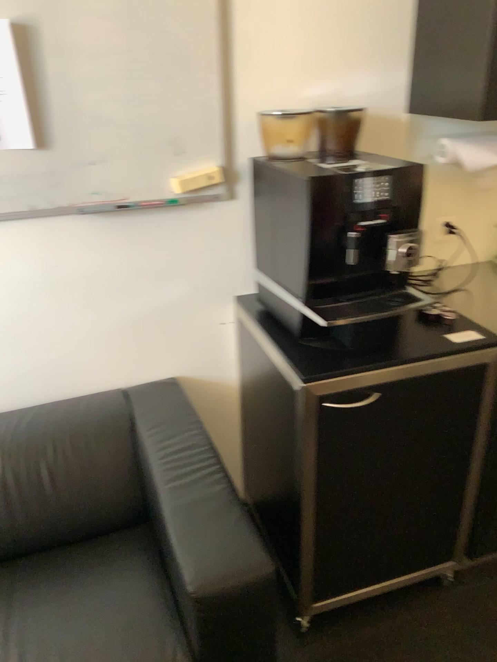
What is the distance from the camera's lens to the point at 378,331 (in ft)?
4.90

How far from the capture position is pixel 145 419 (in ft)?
5.26

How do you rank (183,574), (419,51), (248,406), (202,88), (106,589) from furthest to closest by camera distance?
(248,406), (419,51), (202,88), (106,589), (183,574)

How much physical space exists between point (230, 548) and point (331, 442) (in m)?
0.41

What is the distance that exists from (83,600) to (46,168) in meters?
1.11

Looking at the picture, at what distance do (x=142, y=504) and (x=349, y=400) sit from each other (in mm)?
691

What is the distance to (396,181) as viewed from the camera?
1.36 metres

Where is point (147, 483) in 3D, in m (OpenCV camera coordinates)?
(-0.27, 0.43, 1.49)

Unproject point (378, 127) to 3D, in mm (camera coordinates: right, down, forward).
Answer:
(417, -630, 1753)

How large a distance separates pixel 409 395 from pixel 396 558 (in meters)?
0.63

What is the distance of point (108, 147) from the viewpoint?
4.94 feet

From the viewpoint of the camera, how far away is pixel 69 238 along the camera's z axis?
62.3 inches

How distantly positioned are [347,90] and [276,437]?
1.23m

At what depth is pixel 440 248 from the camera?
2.02 m

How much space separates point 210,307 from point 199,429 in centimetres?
40

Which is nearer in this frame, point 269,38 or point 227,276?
point 269,38

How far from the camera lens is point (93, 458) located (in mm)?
1584

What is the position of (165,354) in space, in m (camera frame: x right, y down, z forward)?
(-0.27, 0.10, 1.84)

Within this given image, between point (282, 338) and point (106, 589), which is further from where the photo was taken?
point (282, 338)

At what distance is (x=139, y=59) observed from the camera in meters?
1.44

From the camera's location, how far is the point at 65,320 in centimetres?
167

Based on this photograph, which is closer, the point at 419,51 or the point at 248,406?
the point at 419,51

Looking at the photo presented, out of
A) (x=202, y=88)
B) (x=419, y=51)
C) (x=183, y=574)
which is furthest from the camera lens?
(x=419, y=51)
